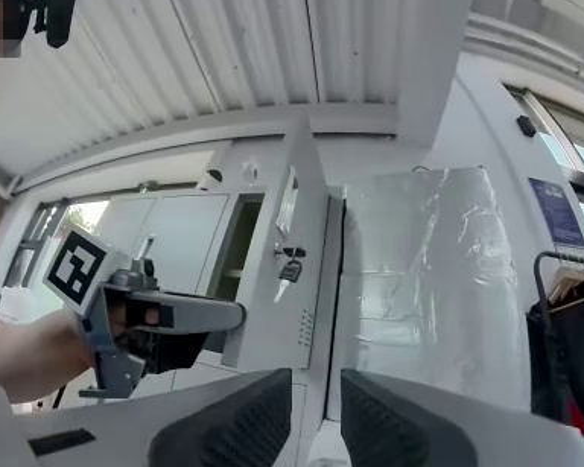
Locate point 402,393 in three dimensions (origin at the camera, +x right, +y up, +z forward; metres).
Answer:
(0.041, -0.061, 0.069)

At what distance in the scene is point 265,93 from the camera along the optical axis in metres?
1.470

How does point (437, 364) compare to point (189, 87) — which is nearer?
point (437, 364)

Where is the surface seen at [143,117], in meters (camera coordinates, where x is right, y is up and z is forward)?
(-1.278, 1.007, 1.730)

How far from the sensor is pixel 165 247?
621 mm

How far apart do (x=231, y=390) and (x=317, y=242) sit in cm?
40.6

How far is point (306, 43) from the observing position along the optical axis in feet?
3.707

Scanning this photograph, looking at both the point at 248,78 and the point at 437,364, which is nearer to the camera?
the point at 437,364

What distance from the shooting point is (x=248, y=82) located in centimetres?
140.6

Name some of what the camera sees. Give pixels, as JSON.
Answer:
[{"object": "door", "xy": [297, 236]}]

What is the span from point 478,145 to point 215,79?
179.7 cm

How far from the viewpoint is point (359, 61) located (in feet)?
3.804

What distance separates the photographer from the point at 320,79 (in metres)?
1.308

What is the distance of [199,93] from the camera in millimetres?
1507

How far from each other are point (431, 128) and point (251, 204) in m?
1.157

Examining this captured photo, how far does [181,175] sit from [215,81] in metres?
0.795

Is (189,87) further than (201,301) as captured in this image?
Yes

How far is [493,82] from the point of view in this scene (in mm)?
1593
